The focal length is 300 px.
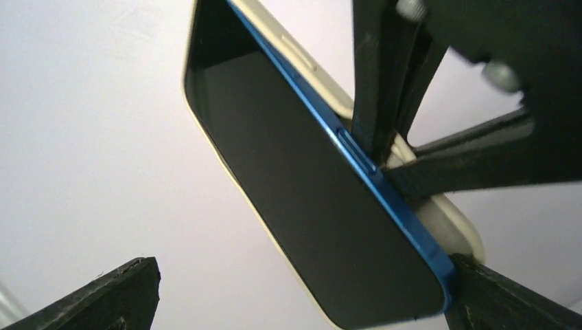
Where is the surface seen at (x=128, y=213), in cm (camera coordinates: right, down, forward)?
(-24.4, 7.3, 44.0)

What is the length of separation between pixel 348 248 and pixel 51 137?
506 mm

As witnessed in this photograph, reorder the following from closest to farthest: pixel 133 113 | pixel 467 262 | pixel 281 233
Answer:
pixel 467 262 → pixel 281 233 → pixel 133 113

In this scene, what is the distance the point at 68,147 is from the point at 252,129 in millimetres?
442

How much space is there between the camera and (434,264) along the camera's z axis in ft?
0.28

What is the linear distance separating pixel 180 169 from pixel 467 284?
39.9 centimetres

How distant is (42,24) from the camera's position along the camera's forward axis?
1.369 feet

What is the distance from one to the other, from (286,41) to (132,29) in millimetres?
396

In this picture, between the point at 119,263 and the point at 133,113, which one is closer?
the point at 133,113

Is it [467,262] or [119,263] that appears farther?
[119,263]

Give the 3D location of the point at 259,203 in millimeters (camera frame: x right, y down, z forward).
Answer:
(-17, 20, 152)

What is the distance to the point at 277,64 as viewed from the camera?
10.0 cm

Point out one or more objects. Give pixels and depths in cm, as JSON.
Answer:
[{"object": "half-out phone", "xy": [302, 199], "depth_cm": 12.2}]

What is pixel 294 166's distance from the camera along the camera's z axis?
0.12 m

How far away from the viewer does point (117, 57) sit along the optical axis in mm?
409

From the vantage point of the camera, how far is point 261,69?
0.11 meters

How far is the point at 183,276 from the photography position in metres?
0.45

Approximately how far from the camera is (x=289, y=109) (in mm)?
105
